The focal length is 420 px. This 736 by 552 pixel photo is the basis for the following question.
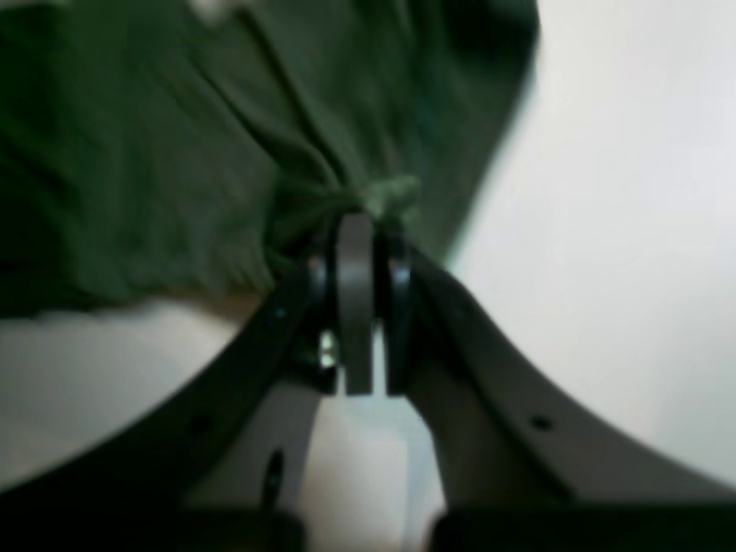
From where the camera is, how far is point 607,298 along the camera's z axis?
7.49 inches

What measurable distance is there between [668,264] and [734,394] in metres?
0.060

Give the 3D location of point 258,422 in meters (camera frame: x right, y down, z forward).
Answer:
(-0.016, 0.022, 0.062)

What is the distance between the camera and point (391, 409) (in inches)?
8.69

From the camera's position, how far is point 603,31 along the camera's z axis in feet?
0.633

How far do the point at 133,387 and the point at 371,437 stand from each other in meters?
0.125

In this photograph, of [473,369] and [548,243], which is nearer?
[473,369]

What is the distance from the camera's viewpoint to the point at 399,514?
0.219 meters

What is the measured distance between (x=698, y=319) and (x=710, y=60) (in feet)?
0.366

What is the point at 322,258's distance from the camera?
99 millimetres

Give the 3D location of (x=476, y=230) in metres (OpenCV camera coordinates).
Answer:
(0.055, -0.023, 0.212)

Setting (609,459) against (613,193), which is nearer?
(609,459)

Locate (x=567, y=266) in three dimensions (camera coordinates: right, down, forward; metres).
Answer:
(0.095, -0.005, 0.197)

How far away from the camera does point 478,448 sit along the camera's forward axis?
0.064 metres

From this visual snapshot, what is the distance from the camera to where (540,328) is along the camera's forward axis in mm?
199

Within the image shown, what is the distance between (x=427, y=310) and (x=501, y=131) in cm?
14.8

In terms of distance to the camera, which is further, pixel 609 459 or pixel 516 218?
pixel 516 218

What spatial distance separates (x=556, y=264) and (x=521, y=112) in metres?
0.075

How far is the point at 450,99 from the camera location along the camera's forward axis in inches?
7.85

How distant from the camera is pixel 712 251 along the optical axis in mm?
177

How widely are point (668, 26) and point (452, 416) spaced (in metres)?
0.210
